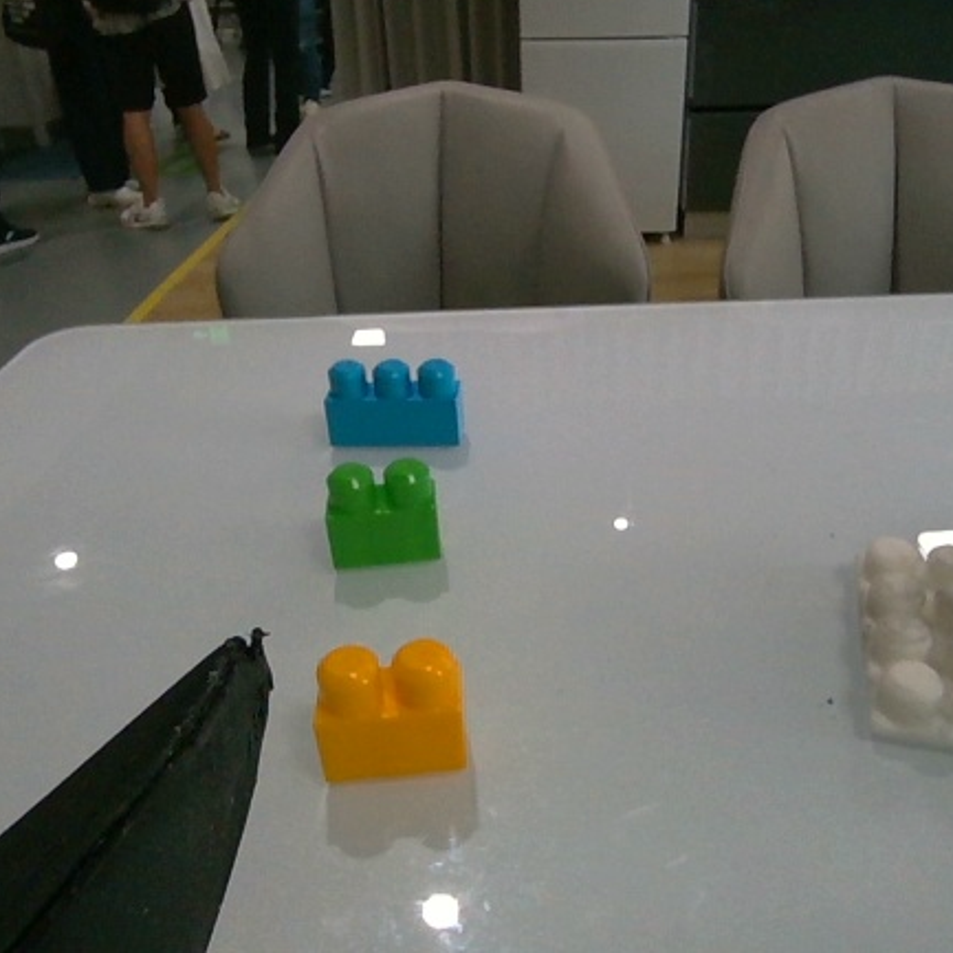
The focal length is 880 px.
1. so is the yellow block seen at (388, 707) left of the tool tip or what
Yes
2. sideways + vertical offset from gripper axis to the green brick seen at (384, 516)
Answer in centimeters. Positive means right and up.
[-8.6, -22.0]
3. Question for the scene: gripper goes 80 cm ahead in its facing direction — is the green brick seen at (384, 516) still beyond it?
No
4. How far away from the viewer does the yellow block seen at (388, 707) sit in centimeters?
37.0
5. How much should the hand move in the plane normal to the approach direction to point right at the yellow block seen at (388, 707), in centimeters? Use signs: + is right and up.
[-6.4, -21.4]
